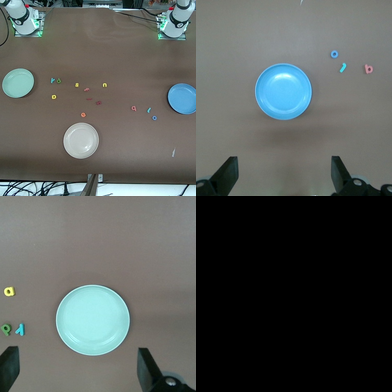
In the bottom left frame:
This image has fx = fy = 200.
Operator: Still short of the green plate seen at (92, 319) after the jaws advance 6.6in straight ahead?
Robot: yes
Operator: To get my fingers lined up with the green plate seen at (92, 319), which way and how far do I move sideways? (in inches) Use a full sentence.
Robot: The off-center distance of the green plate seen at (92, 319) from the gripper centerline is 0.5in right.
